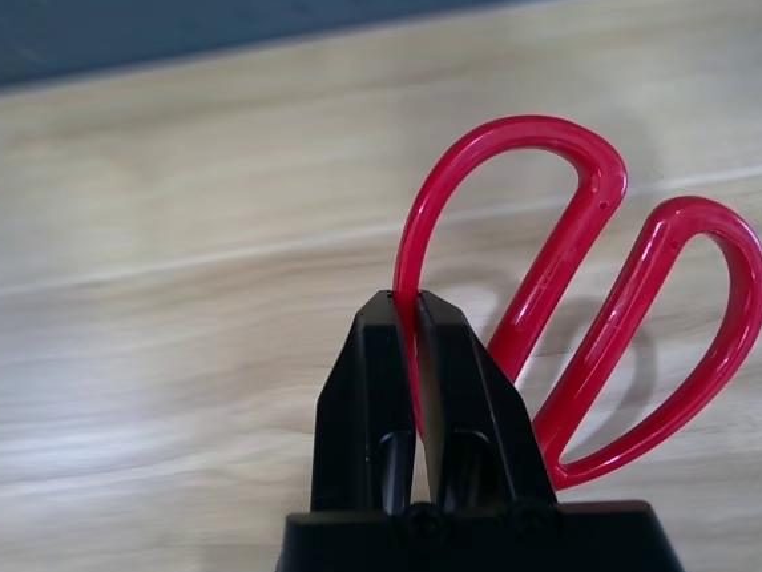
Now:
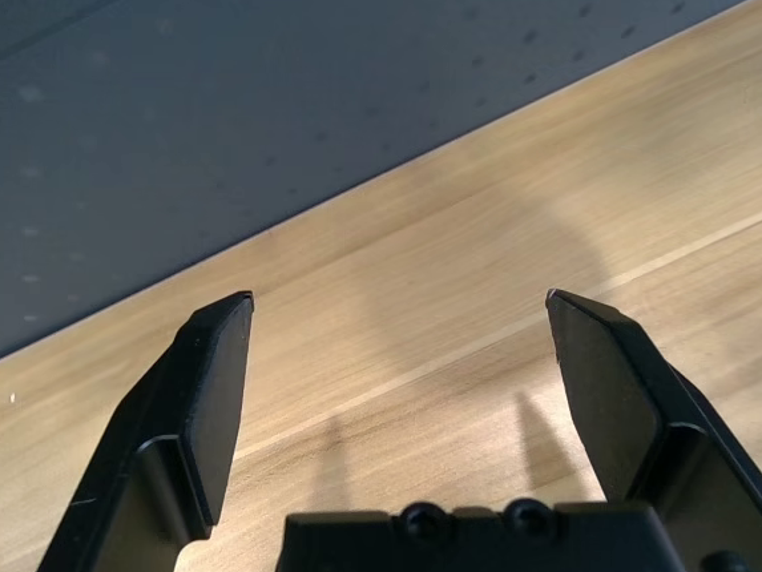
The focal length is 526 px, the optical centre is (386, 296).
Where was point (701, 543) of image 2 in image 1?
on the gripper
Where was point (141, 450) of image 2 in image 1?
on the gripper
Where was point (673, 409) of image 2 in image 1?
on the gripper
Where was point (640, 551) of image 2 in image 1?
on the gripper
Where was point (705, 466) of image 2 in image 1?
on the gripper
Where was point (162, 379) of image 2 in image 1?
on the gripper
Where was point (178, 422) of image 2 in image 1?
on the gripper
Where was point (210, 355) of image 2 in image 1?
on the gripper
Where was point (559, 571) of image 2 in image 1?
on the gripper
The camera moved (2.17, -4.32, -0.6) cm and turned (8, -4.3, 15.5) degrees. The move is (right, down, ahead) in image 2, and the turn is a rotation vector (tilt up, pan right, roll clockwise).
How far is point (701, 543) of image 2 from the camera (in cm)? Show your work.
In image 1: it moves with the camera, so can't triangulate
Depth ~ 7.9 cm
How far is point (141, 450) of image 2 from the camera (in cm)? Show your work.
In image 1: it moves with the camera, so can't triangulate
Depth ~ 7.5 cm
